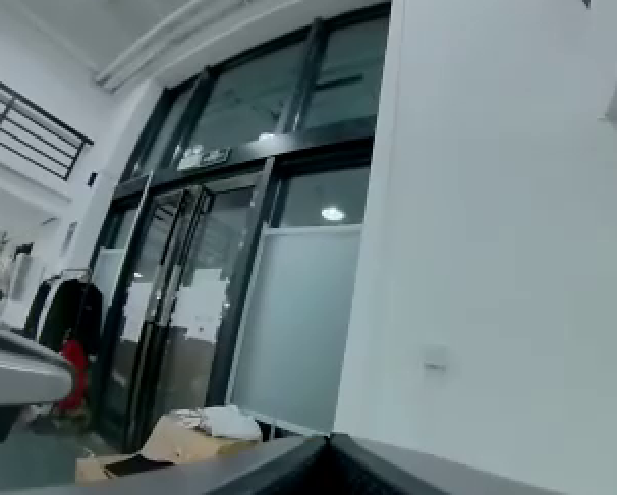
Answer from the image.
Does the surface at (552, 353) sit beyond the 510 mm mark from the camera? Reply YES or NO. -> YES.
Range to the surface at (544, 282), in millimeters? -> I'd estimate 946 mm.
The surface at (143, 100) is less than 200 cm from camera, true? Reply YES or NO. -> NO.
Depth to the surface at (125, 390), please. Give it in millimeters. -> Looks like 2419 mm.
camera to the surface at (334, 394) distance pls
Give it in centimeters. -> The depth is 155 cm.
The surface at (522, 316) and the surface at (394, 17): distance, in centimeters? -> It's about 231 cm.
